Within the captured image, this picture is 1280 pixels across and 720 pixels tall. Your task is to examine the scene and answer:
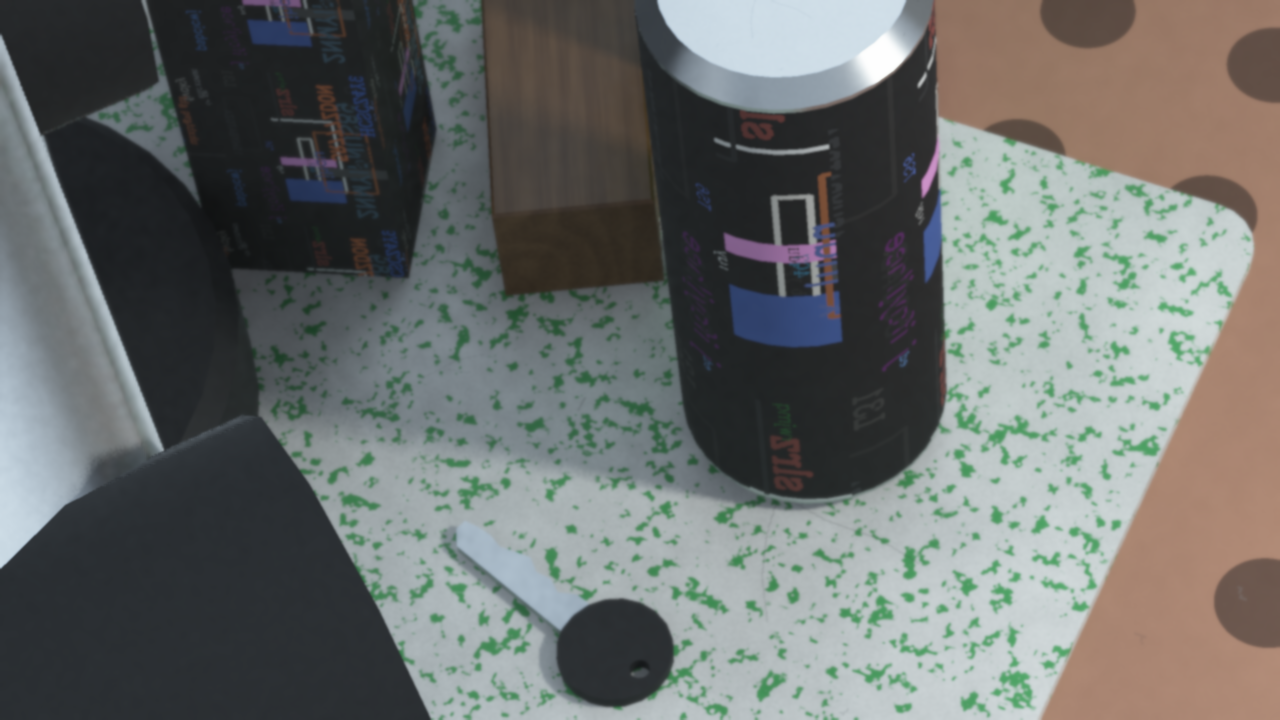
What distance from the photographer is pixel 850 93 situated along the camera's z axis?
73.3 cm

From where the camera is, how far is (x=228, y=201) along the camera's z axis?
33.99 inches

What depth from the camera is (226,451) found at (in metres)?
0.59

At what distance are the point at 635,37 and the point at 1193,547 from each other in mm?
157

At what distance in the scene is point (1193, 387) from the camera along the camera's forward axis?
0.85 metres

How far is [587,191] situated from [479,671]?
101 millimetres

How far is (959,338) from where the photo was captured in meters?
0.86

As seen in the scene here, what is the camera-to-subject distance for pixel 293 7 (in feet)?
2.65

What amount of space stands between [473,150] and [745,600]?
0.13 meters

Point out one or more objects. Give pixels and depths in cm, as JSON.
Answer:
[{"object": "can", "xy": [801, 234], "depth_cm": 76.2}]

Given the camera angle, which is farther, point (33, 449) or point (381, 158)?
point (381, 158)

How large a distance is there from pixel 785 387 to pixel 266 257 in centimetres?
13.2

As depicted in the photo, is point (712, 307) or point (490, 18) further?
point (490, 18)

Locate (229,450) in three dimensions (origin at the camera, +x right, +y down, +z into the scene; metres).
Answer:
(-0.057, 0.013, 0.587)

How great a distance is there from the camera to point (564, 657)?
0.82 m

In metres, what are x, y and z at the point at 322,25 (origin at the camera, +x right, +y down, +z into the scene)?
(-0.061, -0.064, 0.812)

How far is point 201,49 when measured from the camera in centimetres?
82.2

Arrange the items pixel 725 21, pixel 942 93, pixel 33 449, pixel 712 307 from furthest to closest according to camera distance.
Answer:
pixel 942 93, pixel 712 307, pixel 725 21, pixel 33 449
